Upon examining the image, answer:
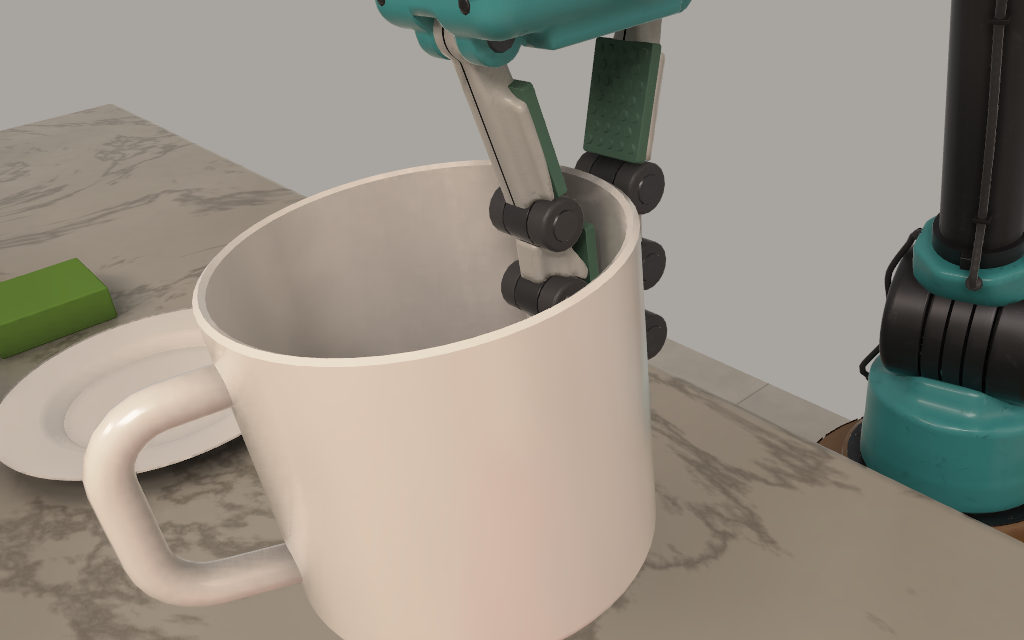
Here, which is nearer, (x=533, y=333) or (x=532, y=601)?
(x=533, y=333)

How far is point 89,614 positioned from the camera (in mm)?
546

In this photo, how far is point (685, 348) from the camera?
260.2cm

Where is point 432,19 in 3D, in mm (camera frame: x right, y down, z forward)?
(-19, -71, 210)

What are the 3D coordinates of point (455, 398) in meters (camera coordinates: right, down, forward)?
(-0.011, 0.016, 0.180)

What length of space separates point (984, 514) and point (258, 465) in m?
0.795

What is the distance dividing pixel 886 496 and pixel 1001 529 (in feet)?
1.059

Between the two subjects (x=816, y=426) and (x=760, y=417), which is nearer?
(x=760, y=417)

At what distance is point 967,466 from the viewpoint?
796 millimetres

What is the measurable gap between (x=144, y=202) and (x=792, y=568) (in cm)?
100.0

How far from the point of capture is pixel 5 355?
0.849m

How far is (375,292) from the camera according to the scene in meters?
0.280

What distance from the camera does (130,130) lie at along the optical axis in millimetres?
1551

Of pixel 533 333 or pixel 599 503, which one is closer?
pixel 533 333

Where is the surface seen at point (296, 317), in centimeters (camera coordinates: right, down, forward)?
(-6.3, -0.1, 26.3)

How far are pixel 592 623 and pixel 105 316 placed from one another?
625 mm

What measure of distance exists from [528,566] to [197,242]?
945 millimetres

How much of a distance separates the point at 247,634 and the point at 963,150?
1.978 feet

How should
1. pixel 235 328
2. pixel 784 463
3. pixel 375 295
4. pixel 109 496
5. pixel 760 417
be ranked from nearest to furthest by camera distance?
pixel 109 496 < pixel 235 328 < pixel 375 295 < pixel 784 463 < pixel 760 417

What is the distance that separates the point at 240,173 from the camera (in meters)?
1.277

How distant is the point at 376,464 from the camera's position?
0.619 feet

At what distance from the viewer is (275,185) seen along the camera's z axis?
1216 millimetres

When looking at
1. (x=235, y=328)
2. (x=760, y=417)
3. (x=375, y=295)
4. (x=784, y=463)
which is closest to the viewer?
(x=235, y=328)
